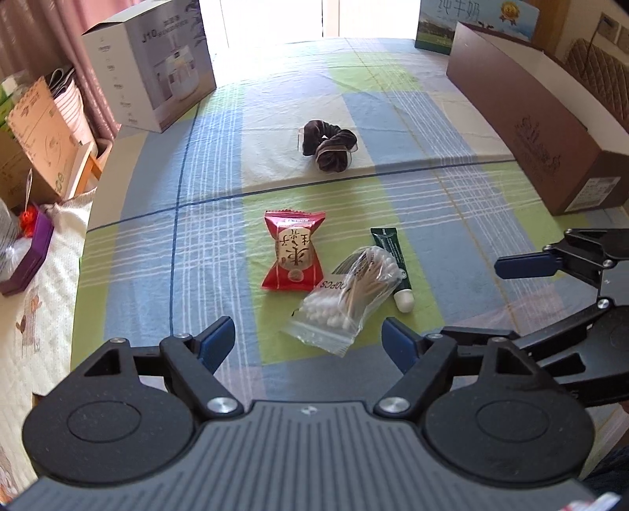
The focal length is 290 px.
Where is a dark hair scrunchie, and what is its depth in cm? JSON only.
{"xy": [330, 142], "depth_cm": 26.5}
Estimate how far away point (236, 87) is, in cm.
40.8
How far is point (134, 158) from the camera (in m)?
0.329
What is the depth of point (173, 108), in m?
0.349
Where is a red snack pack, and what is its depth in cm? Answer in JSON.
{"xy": [295, 270], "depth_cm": 22.4}
